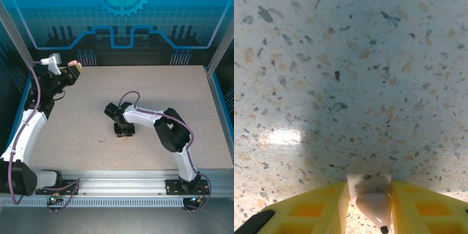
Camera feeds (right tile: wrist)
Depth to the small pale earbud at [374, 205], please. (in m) Approximately 0.086 m.
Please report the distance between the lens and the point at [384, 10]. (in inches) I'd estimate 2.4 in.
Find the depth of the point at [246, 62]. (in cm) 6.9 cm, roughly.
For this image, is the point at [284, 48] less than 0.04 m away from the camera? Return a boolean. False
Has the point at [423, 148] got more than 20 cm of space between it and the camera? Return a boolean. False
